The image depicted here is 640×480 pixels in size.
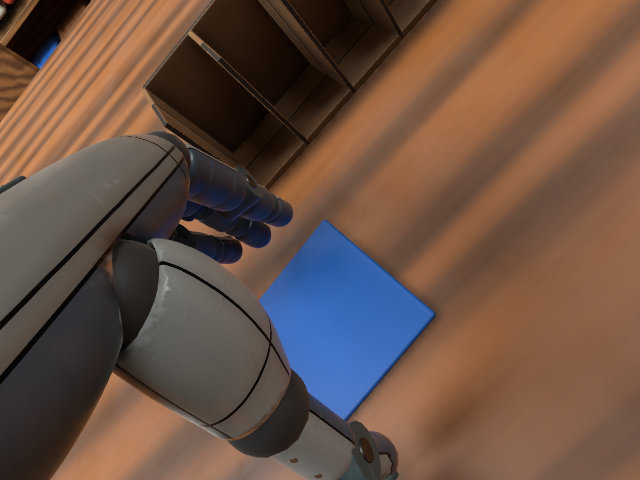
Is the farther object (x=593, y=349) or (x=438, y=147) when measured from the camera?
(x=438, y=147)

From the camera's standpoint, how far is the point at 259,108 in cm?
27.6

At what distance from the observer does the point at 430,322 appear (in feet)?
0.56

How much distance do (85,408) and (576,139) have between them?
184 mm

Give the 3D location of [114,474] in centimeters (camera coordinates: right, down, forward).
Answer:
(-11.7, 13.4, 24.2)

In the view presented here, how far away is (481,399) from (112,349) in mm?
130

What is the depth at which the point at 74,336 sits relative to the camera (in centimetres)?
6.2

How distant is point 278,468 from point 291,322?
0.210ft

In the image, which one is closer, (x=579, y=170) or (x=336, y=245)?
(x=579, y=170)

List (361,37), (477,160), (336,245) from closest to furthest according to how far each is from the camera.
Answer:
(477,160) < (336,245) < (361,37)

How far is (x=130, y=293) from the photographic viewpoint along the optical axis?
7.6 centimetres

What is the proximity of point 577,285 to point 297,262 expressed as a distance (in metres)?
0.12

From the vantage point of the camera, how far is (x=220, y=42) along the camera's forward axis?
0.24 meters

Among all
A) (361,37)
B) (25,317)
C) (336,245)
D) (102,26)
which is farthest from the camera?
(102,26)

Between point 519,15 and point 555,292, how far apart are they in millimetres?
138

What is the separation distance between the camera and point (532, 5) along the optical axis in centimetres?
20.3

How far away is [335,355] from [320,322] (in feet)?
0.06

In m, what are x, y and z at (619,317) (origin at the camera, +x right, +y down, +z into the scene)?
(0.098, 0.025, 0.139)

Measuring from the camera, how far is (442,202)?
190mm

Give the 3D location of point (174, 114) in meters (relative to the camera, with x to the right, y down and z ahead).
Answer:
(-0.080, -0.069, 0.235)

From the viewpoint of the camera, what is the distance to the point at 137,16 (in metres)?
0.51

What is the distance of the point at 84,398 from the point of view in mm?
62

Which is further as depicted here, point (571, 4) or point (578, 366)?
point (571, 4)
